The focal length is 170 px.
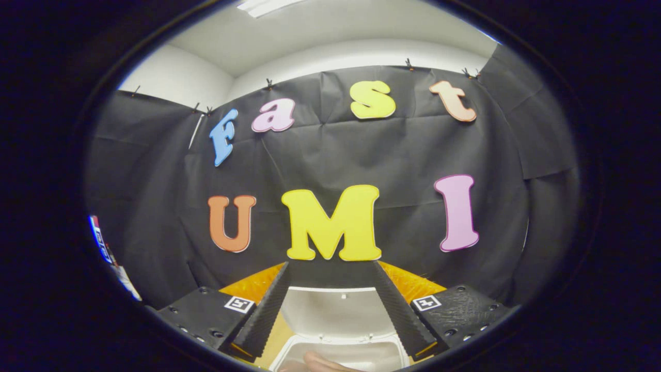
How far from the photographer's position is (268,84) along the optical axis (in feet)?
2.393

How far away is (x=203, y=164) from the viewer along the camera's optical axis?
0.731 m

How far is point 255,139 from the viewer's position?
684 mm

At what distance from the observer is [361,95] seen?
0.616m

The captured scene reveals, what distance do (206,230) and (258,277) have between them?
828 mm

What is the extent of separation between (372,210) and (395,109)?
0.483 m

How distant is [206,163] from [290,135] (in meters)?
0.553

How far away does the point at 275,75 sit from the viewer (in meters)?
0.957

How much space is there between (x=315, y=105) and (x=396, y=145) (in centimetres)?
41.3

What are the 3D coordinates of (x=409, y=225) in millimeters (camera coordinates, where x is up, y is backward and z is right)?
(-132, -512, 264)

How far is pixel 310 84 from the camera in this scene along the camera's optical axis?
0.679 meters

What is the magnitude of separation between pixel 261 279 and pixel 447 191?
1.959 ft

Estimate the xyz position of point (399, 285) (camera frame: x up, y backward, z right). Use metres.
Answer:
(-0.078, -0.094, 0.049)

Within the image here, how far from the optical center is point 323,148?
621 millimetres

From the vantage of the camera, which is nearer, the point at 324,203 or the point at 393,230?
the point at 393,230

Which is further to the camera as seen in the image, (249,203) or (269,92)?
(269,92)

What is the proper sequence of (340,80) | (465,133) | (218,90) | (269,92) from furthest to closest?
(218,90) → (269,92) → (340,80) → (465,133)

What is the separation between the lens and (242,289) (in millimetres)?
85

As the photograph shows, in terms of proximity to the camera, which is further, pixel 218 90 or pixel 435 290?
pixel 218 90

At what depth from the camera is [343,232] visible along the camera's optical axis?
56.2cm

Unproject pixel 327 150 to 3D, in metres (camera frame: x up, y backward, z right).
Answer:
(0.180, -0.617, -0.018)

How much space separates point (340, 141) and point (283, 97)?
0.448m

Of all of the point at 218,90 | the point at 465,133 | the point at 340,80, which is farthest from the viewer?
the point at 218,90
